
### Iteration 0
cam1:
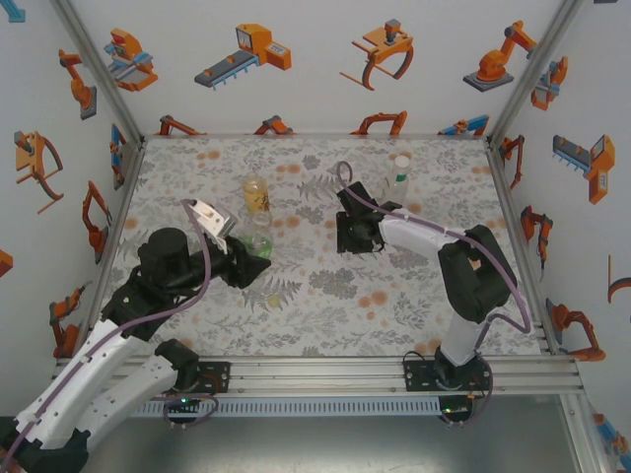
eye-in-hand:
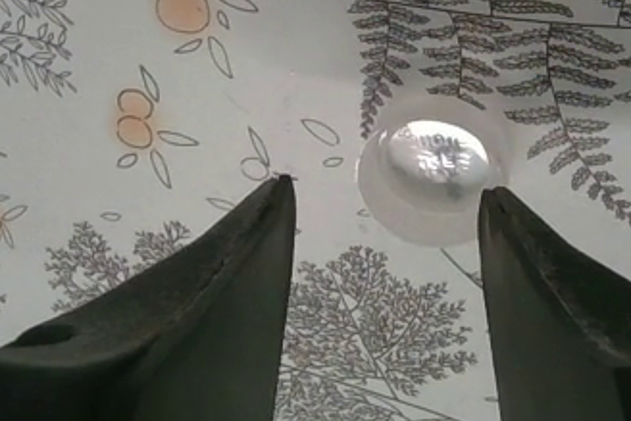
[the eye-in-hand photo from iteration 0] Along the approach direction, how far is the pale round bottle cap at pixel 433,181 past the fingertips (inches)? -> 0.7 in.

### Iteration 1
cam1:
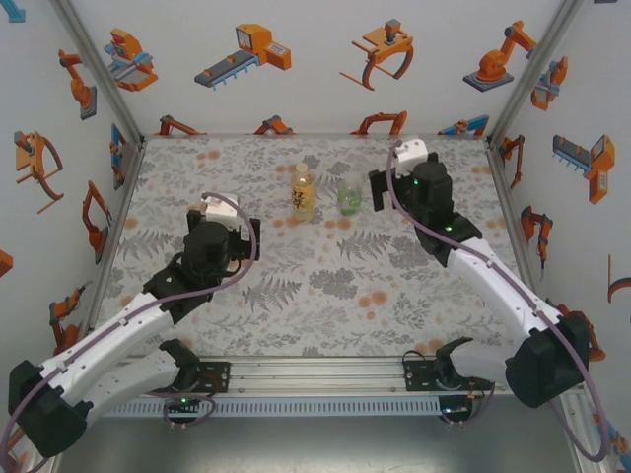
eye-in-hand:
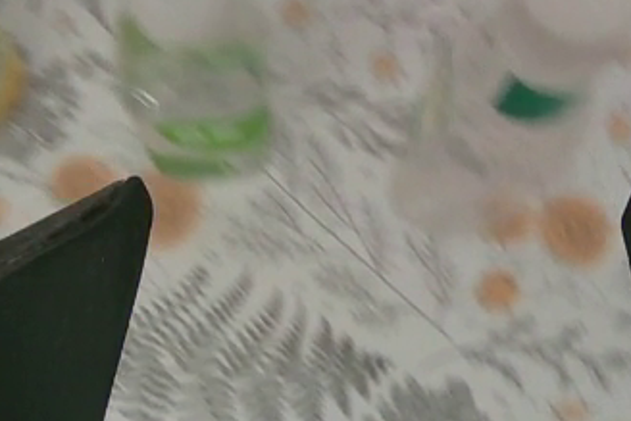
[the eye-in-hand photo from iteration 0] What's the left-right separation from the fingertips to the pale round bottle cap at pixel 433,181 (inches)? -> Right by 0.4 in.
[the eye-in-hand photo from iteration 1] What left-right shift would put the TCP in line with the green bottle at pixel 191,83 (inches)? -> Left by 2.9 in.
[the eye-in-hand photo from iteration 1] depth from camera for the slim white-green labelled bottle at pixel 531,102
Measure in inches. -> 9.8 in.
